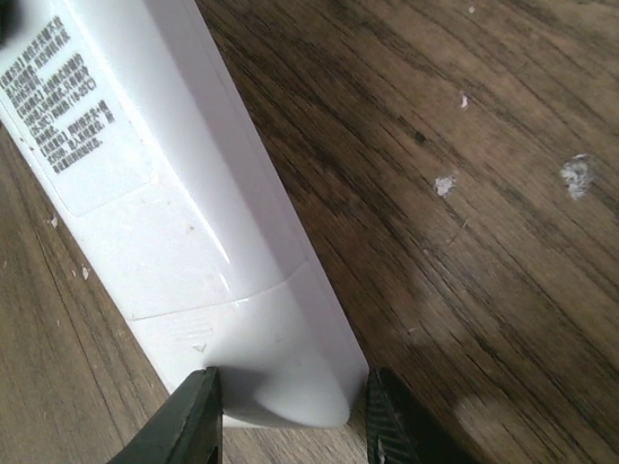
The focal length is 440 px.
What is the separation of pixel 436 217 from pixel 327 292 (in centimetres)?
2.8

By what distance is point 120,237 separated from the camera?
0.287ft

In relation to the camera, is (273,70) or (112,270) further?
(273,70)

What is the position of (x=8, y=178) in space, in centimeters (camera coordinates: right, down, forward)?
(-14.8, -2.6, 21.3)

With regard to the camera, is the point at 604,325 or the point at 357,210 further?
the point at 357,210

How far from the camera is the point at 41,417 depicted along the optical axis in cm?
18.9

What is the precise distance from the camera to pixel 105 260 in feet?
0.306

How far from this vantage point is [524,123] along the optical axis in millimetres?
83

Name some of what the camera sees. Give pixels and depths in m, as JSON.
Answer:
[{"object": "cover", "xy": [272, 361], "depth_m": 0.084}]

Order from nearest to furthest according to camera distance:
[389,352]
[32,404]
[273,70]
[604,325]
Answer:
1. [604,325]
2. [389,352]
3. [273,70]
4. [32,404]

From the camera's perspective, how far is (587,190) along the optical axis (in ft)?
0.253

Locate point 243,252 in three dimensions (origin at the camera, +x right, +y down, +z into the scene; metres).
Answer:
(-0.012, 0.004, 0.077)

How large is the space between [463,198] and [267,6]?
77mm

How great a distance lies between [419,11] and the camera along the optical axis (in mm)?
96

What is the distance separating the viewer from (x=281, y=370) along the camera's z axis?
0.085m

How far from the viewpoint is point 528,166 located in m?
0.083

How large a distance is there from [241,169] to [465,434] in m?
0.068

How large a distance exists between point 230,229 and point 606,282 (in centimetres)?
6.5
